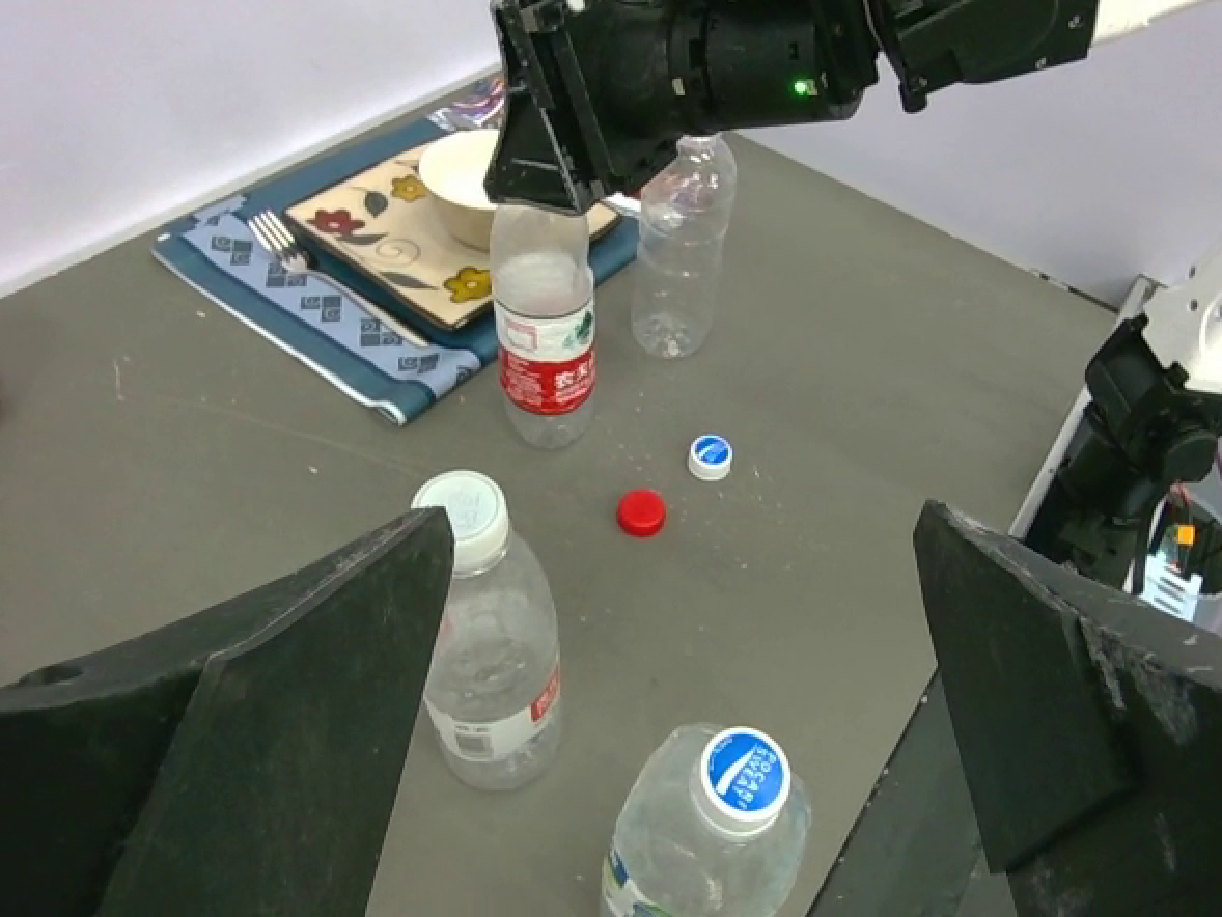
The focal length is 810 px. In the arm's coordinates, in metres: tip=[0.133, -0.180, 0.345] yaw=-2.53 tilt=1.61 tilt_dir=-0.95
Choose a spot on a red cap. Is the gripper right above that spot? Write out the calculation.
Red cap: pixel (644, 511)
Spot straight below the gripper: (625, 829)
Offset right in the image ≈ 0.007 m
Offset up in the image ≈ 0.235 m
Image right, in the arm's axes = (cos(yaw), sin(yaw)) = (cos(-2.53), sin(-2.53)) = (-0.819, -0.574)
Image up, in the arm's axes = (-sin(yaw), cos(yaw)) = (0.574, -0.819)
Move = offset right * image right + offset up * image up = 0.007 * (-0.819, -0.574) + 0.235 * (0.574, -0.819) = (0.129, -0.196) m
New position = tip + move = (0.133, -0.180) + (0.129, -0.196) = (0.262, -0.376) m
Distance to move = sqrt(0.129^2 + (-0.196)^2) = 0.235 m
Lined up (within 0.02 m)? 0.235 >= 0.02, so no
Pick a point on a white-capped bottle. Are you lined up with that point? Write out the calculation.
White-capped bottle: pixel (542, 274)
Spot straight below the gripper: (625, 829)
Offset right in the image ≈ -0.065 m
Offset up in the image ≈ 0.294 m
Image right, in the arm's axes = (cos(yaw), sin(yaw)) = (cos(-2.53), sin(-2.53)) = (-0.819, -0.574)
Image up, in the arm's axes = (-sin(yaw), cos(yaw)) = (0.574, -0.819)
Move = offset right * image right + offset up * image up = -0.065 * (-0.819, -0.574) + 0.294 * (0.574, -0.819) = (0.222, -0.203) m
New position = tip + move = (0.133, -0.180) + (0.222, -0.203) = (0.355, -0.383) m
Distance to move = sqrt(0.222^2 + (-0.203)^2) = 0.301 m
Lined up (within 0.02 m)? 0.301 >= 0.02, so no
